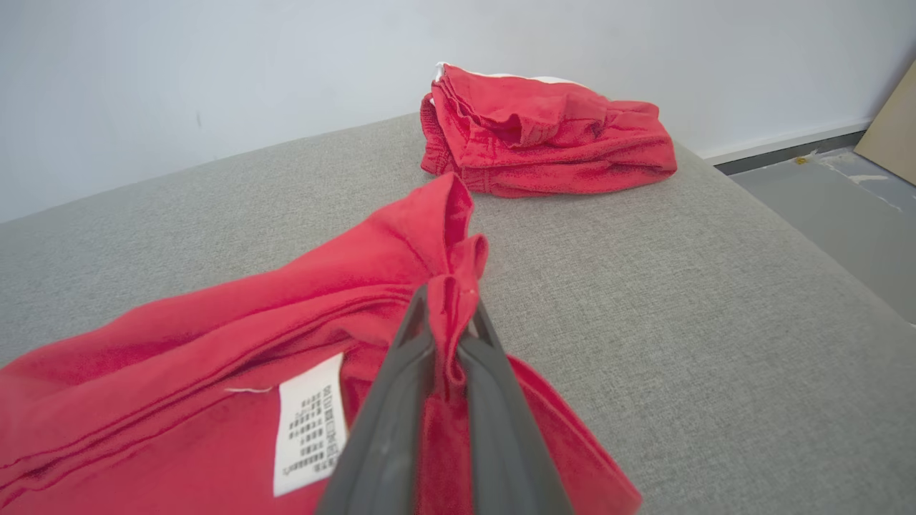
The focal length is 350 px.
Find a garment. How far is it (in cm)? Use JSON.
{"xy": [532, 136], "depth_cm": 20.6}
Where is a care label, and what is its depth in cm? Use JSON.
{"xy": [306, 390], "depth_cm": 13.8}
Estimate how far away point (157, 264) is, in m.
0.234
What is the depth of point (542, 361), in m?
0.162
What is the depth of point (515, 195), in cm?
23.8
